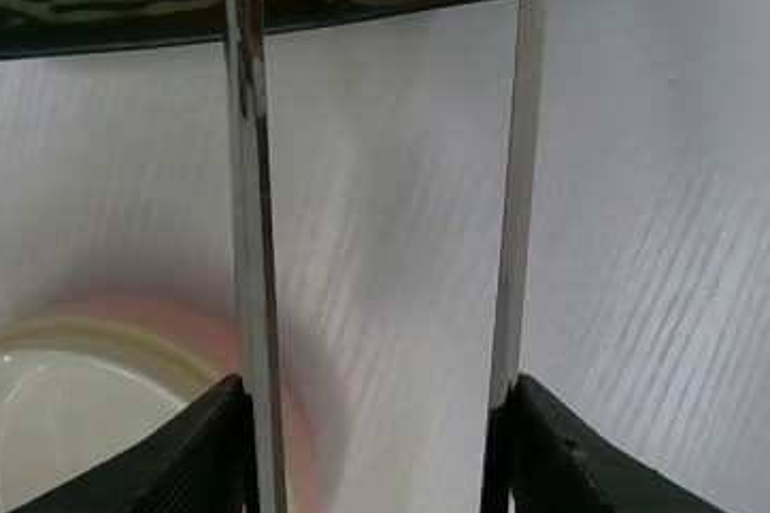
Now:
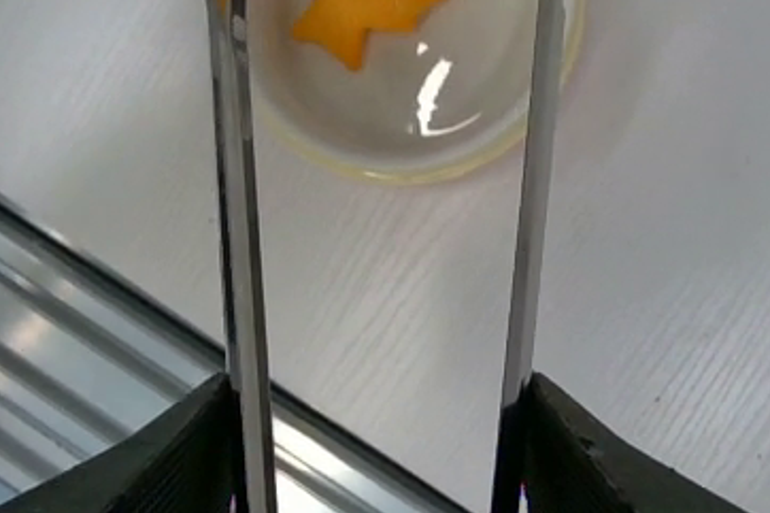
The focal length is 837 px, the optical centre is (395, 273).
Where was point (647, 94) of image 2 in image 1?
[416, 484]
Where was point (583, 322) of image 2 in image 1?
out of view
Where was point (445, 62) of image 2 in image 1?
out of view
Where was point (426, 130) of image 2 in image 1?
out of view
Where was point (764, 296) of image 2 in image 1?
out of view
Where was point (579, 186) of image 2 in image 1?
out of view
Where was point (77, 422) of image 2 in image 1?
out of view
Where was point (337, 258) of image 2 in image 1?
out of view
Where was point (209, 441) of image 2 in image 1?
on the gripper
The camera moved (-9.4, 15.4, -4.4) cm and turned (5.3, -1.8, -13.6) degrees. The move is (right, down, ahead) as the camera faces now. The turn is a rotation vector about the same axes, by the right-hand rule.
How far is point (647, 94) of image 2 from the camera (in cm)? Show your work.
Same point in image 1: (416, 484)
Lens distortion: small
Without the rotation = (416, 484) rotated by (-5.3, 1.8, 13.6) degrees = (382, 570)
Disparity in y = 570 - 94 = 476 px
Pixels from centre = 570 - 273 = 297 px
Depth = (focal length * move down - pixels from centre * move ahead) / disparity = (837 * 15.4 - 297 * (-4.4)) / 476 = (12889.8 - (-1306.8)) / 476 = 14196.6 / 476 = 29.8 cm
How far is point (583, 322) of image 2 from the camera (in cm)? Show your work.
Same point in image 1: out of view, so can't triangulate
Depth ~ 30.7 cm
